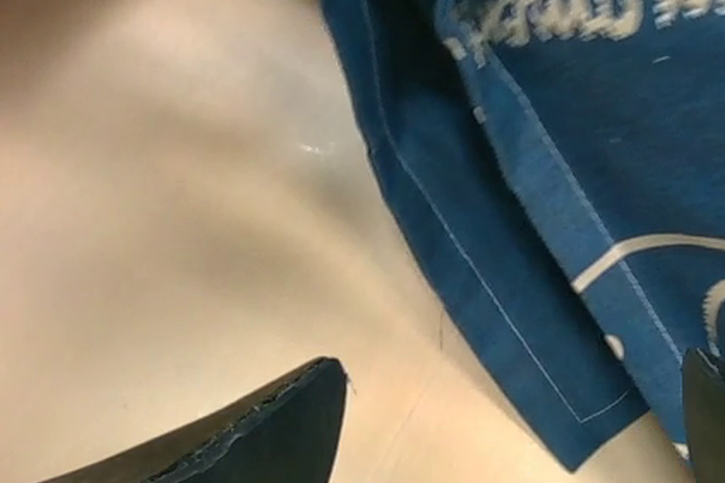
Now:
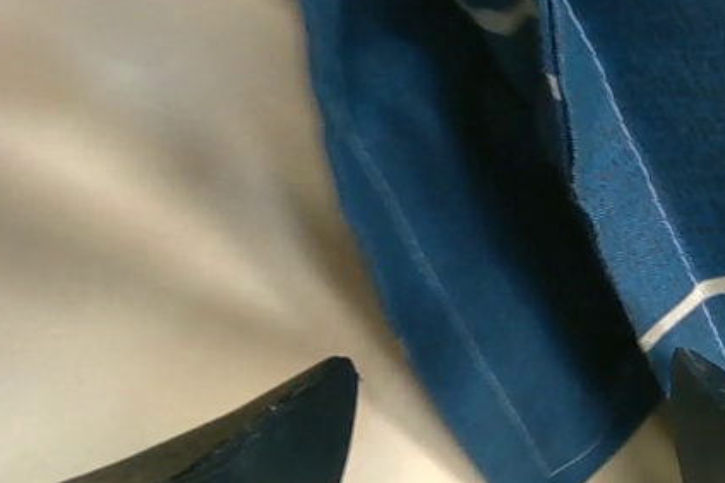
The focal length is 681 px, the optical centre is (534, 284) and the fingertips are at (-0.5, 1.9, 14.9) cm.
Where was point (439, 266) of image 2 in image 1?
[466, 244]
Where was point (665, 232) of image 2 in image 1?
[585, 208]
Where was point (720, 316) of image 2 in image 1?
[637, 269]
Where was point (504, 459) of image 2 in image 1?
[536, 400]
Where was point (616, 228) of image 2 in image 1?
[542, 205]
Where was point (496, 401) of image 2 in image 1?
[521, 350]
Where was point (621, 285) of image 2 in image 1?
[550, 243]
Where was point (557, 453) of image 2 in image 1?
[584, 400]
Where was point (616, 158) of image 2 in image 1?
[540, 158]
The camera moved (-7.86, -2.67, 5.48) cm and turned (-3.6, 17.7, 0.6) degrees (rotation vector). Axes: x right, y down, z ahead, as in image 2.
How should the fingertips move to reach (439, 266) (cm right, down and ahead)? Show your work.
Match in image 1: (466, 244)
Lens distortion: small
With the camera's turn undone = (466, 244) rotated by (3.6, -17.7, -0.6) degrees = (237, 197)
Disparity in x = 237 − 439 = -202 px
Pixels from centre = 237 − 534 = -297 px
Depth = (focal length × move right − pixels from centre × move ahead) / disparity = (681 × (-7.86) − (-297) × 5.48) / (-202) = (-5352.66 − (-1627.56)) / (-202) = -3725.1 / (-202) = 18.4 cm
Right of the camera = (x − centre x) × depth / focal length = (439 − 534) × 18.4 / 681 = -2.6 cm
Down from the camera = (y − centre y) × depth / focal length = (266 − 284) × 18.4 / 681 = -0.5 cm
Offset = (right, down, depth) − fingertips = (-2.6, -0.5, 18.4) − (-0.5, 1.9, 14.9) = (-2.1, -2.4, 3.5) cm
Between the fingers? no
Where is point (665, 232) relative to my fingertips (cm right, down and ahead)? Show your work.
Match in image 1: (585, 208)
Lens distortion: small
With the camera's turn undone = (585, 208) rotated by (3.6, -17.7, -0.6) degrees = (370, 162)
Disparity in x = 370 − 665 = -295 px
Pixels from centre = 370 − 534 = -164 px
Depth = (focal length × move right − pixels from centre × move ahead) / disparity = (681 × (-7.86) − (-164) × 5.48) / (-295) = (-5352.66 − (-898.72)) / (-295) = -4453.94 / (-295) = 15.1 cm
Right of the camera = (x − centre x) × depth / focal length = (665 − 534) × 15.1 / 681 = 2.9 cm
Down from the camera = (y − centre y) × depth / focal length = (232 − 284) × 15.1 / 681 = -1.2 cm
Offset = (right, down, depth) − fingertips = (2.9, -1.2, 15.1) − (-0.5, 1.9, 14.9) = (3.4, -3.1, 0.2) cm
Between the fingers? no
